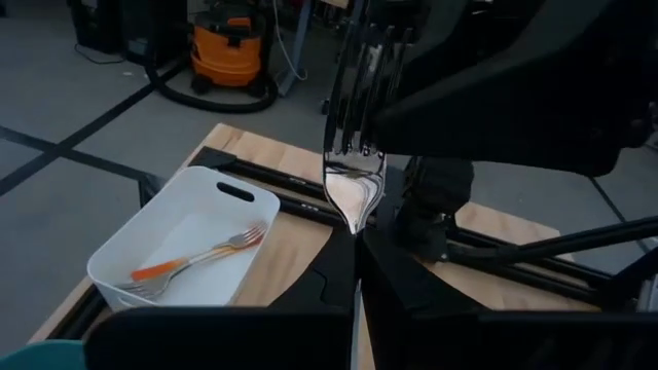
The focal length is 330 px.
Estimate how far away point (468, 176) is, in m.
0.455
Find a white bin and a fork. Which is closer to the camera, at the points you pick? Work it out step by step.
White bin: at (192, 216), depth ≈ 47.1 cm
Fork: at (151, 278), depth ≈ 38.6 cm
Compare the depths: 38.6 < 47.1
Answer: fork
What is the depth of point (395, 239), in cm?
53.2
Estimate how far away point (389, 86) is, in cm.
11.1
